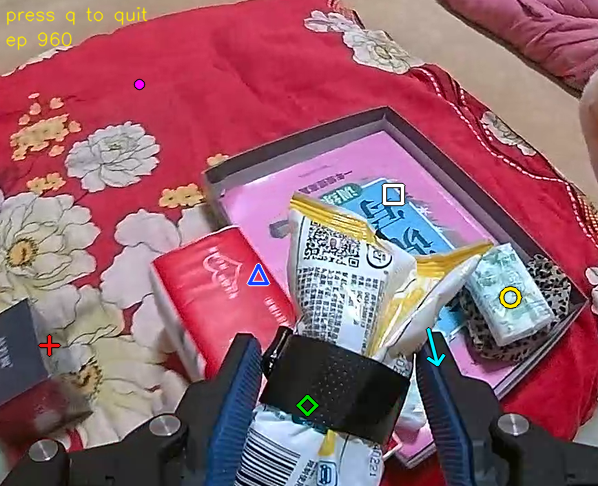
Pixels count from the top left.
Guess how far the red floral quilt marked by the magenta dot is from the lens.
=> 508 mm
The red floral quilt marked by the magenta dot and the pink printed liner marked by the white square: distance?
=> 362 mm
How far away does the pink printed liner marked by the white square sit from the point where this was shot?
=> 417 mm
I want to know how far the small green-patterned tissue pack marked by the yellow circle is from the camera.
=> 301 mm
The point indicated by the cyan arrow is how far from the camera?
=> 99 mm
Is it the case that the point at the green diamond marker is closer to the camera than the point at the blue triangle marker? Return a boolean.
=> true
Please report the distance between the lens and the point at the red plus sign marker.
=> 274 mm
